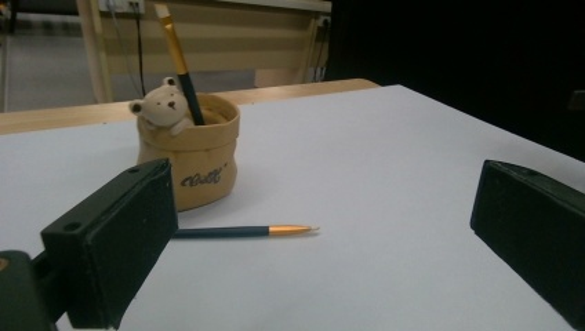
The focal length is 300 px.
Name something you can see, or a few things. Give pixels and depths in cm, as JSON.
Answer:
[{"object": "gold ferrule", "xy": [289, 231], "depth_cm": 24.3}, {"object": "tan pouch-shaped holder", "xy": [195, 157], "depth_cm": 22.2}]

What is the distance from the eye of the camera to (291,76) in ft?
6.716

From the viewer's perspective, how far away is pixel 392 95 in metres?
0.605

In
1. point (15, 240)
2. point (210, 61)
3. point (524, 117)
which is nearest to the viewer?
point (15, 240)

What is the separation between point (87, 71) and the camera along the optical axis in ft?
7.381

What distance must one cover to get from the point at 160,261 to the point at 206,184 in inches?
2.57

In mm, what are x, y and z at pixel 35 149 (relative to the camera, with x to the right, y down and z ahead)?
(-246, -15, 284)

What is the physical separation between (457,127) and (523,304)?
1.160 ft

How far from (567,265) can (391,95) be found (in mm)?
578

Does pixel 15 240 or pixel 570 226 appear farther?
pixel 15 240

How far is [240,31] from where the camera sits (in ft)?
5.308

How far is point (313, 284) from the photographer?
0.211 meters

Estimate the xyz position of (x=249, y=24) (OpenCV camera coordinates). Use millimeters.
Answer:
(-234, -768, 1620)

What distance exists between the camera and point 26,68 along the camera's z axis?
2139 mm

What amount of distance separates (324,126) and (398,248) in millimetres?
227

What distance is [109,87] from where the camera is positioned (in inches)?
56.93

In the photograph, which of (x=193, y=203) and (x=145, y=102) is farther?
(x=193, y=203)

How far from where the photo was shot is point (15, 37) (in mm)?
2637
